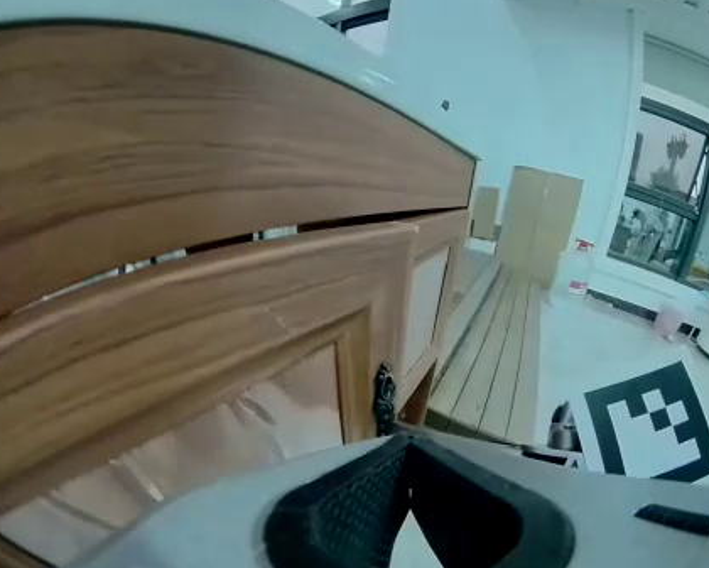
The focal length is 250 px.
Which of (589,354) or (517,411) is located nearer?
(517,411)

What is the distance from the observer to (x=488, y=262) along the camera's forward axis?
178.8cm

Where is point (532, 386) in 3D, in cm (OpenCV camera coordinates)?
(63.2, 36.6, 72.8)

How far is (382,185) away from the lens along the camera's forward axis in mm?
173

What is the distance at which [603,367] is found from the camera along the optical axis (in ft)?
2.888

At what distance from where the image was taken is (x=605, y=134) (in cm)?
128.2

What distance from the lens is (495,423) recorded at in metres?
0.602

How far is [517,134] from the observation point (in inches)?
68.24

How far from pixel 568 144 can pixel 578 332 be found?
1.539 metres

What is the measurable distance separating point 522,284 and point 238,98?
81.64 inches

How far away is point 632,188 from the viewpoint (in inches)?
50.91

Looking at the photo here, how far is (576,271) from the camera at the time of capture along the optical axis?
1353 mm

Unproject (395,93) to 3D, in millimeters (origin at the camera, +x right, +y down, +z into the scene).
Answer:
(23, -128, 151)

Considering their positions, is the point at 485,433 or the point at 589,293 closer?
the point at 485,433

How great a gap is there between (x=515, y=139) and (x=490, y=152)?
0.816 ft

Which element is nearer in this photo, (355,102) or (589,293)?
(355,102)

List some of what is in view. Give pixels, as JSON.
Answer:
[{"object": "open door", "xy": [205, 391]}]
